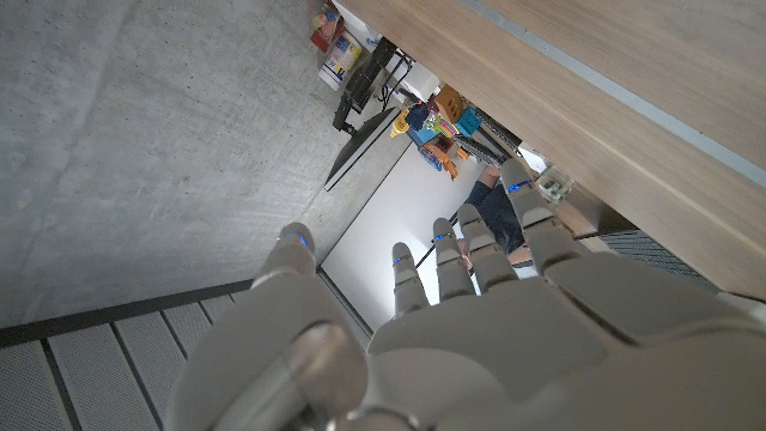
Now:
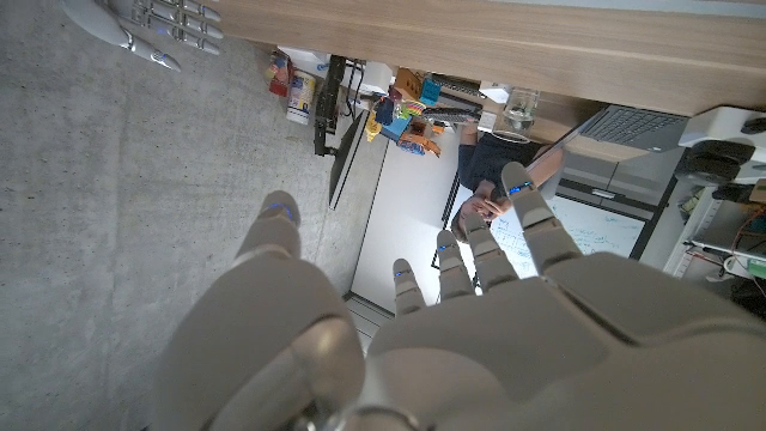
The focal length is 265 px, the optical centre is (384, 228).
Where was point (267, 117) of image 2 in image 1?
[298, 65]
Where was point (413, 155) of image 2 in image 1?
[430, 166]
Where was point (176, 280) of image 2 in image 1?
[141, 187]
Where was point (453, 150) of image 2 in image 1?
[469, 180]
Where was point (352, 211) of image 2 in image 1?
[350, 192]
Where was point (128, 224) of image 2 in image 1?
[105, 109]
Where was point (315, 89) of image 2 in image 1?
[357, 59]
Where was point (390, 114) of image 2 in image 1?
[422, 120]
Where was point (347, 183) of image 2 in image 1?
[356, 165]
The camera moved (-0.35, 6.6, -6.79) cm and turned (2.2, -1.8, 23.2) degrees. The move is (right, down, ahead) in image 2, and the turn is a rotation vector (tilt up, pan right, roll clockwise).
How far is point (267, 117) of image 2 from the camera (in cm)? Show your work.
Same point in image 1: (298, 65)
Lens distortion: small, but non-square pixels can throw off triangulation
Depth by eye ≈ 128.4 cm
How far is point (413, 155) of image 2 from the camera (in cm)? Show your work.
Same point in image 1: (430, 166)
Lens distortion: small
Without the rotation = (430, 166) rotated by (-2.2, 1.8, -23.2) degrees = (412, 161)
Shift in y = 161 - 155 = 6 px, too small to triangulate
Depth by eye ≈ 239.6 cm
